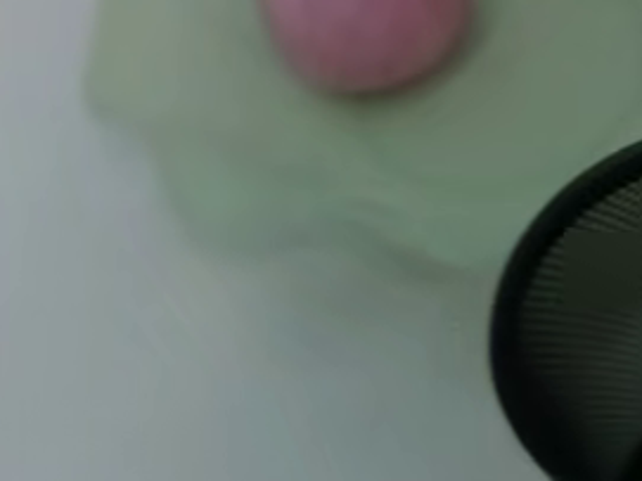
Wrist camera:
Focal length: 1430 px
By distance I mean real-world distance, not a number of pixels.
the spot at pixel column 638, row 238 to the spot at pixel column 138, row 152 straight line = 23 cm
real distance the spot at pixel column 157, row 27 to the spot at pixel column 356, row 114 = 6 cm
the spot at pixel column 356, row 114 to the spot at pixel column 638, row 238 depth separation = 15 cm
dist the spot at pixel column 562, row 394 to the spot at pixel column 261, row 81 = 18 cm
the spot at pixel column 261, row 81 distance from viewpoint = 44 cm
farther target (the spot at pixel column 531, row 228, the spot at pixel column 157, row 27) = the spot at pixel column 157, row 27
shallower of the spot at pixel column 138, row 152 and the spot at pixel column 562, row 394 = the spot at pixel column 562, row 394
